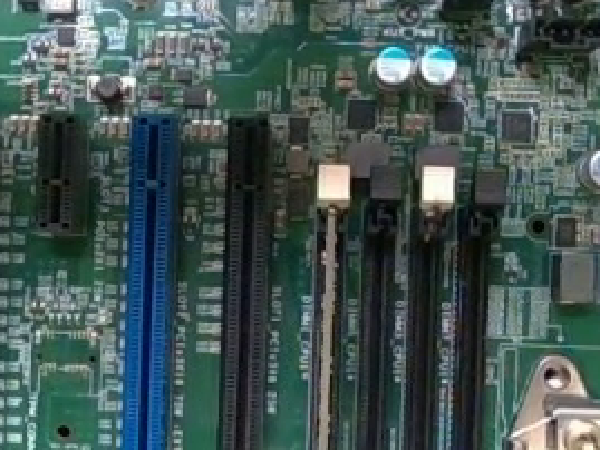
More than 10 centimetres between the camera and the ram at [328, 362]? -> Yes
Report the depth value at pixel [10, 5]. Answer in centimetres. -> Approx. 20 centimetres
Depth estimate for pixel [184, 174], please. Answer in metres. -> Approx. 0.19 metres
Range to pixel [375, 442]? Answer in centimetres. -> Approx. 19 centimetres
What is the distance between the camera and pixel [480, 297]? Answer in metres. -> Approx. 0.19 metres
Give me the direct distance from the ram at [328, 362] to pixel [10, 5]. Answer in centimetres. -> Approx. 11 centimetres
